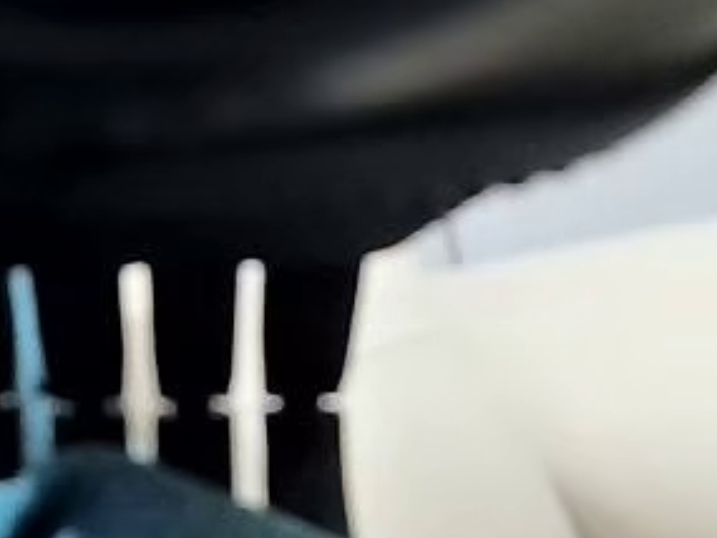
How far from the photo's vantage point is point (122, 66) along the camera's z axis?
52 mm

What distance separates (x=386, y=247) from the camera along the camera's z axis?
0.08m

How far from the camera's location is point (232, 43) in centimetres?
5.3

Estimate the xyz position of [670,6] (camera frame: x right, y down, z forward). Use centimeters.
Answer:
(2.2, -1.9, 6.8)

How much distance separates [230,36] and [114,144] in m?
0.01

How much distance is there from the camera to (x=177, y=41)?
51mm

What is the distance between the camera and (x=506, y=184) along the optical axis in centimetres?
7.4

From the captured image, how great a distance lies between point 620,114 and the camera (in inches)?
2.87

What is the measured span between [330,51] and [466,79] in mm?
11

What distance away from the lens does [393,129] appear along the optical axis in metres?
0.06

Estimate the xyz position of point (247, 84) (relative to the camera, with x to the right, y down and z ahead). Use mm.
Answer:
(-8, -13, 56)

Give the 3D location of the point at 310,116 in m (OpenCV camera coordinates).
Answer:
(-0.004, -0.011, 0.061)

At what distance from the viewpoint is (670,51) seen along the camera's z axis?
7.2cm

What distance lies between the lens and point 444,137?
0.07 m
